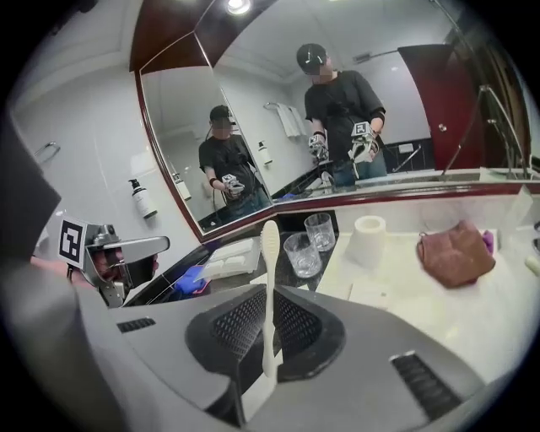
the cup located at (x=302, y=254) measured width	7cm
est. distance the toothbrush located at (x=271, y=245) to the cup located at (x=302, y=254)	18cm
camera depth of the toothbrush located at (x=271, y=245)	11cm
